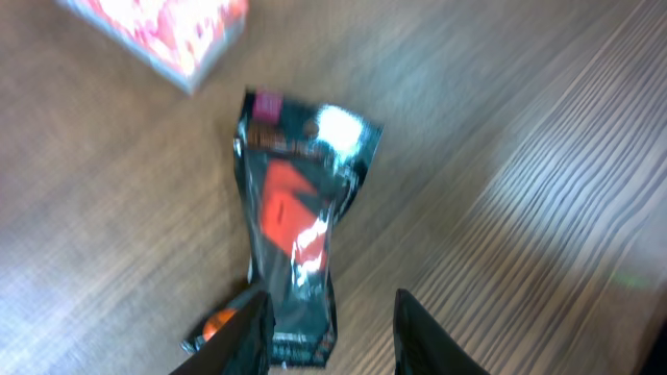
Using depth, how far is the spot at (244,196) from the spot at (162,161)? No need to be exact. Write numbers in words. Five centimetres.
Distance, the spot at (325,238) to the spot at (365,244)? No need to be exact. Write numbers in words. Four centimetres.
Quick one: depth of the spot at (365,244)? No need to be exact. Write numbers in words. Twenty-one centimetres.
